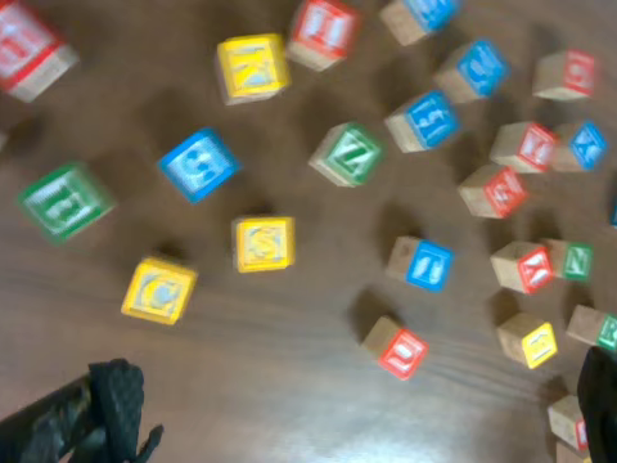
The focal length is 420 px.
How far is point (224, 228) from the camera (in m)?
0.28
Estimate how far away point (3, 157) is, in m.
0.23
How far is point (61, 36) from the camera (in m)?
0.23
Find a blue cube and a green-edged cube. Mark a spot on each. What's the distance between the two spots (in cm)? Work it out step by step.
Blue cube: at (199, 165), depth ≈ 23.6 cm
Green-edged cube: at (66, 201), depth ≈ 21.4 cm
Offset in the image plane ≈ 6.6 cm
Depth offset = 23.6 − 21.4 = 2.2 cm
Distance = √(offset in the image plane² + depth offset²) = √(6.6² + 2.2²) = 7.0 cm
